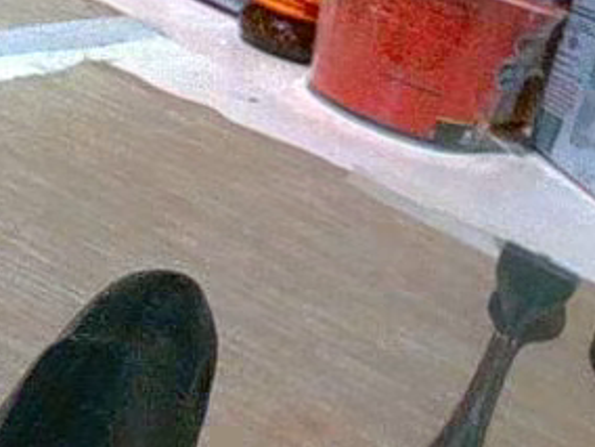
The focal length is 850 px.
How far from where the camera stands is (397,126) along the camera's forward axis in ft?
1.376

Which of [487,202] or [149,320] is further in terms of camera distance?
[487,202]

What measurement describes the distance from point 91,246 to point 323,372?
0.220 feet

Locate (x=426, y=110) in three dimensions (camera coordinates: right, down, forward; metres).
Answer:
(0.064, -0.055, 0.415)

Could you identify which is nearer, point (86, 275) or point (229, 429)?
point (229, 429)

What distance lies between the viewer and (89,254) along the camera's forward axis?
0.212 meters

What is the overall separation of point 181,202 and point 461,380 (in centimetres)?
10.2

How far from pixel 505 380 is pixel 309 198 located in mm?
107

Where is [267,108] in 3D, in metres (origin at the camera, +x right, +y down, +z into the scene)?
(-0.014, -0.053, 0.397)

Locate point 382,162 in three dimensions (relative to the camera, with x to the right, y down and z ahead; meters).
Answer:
(0.038, -0.026, 0.375)

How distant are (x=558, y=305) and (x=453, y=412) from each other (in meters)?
0.099

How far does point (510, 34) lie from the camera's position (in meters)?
0.401

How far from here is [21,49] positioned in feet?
1.149

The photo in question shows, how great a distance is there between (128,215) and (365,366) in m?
0.081

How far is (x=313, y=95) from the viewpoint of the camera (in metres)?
0.448

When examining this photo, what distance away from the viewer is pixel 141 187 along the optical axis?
26.1 cm

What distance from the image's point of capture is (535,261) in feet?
1.027

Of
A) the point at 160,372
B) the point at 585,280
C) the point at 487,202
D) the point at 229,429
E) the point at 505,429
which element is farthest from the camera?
the point at 487,202

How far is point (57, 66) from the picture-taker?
0.346 metres

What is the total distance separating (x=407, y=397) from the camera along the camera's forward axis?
0.195 m

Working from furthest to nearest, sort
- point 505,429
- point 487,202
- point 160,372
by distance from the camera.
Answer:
point 487,202 → point 505,429 → point 160,372

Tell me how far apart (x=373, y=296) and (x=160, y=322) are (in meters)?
0.155

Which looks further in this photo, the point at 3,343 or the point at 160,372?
the point at 3,343
